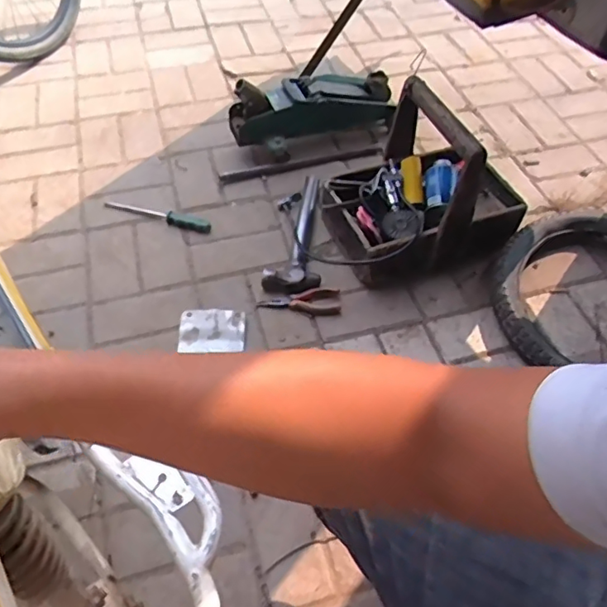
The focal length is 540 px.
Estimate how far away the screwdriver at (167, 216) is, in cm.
114.7
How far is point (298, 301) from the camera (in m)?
1.007
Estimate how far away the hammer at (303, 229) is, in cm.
111.8
